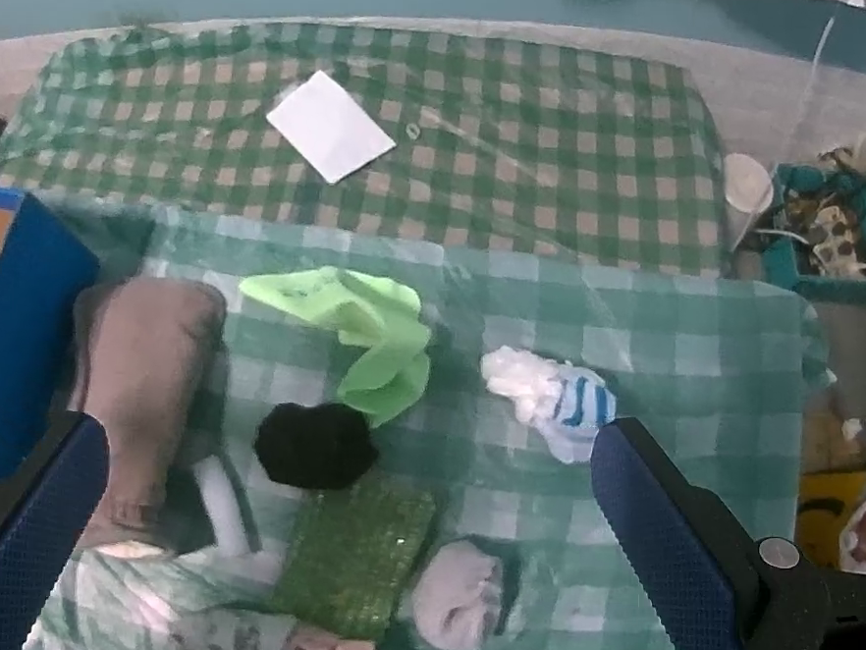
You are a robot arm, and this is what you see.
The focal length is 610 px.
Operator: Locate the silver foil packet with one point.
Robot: No silver foil packet in view.
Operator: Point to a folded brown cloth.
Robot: (x=151, y=375)
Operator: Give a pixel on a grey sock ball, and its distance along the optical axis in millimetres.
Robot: (x=465, y=596), 285 millimeters
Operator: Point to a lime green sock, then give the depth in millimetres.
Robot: (x=362, y=336), 387 millimeters
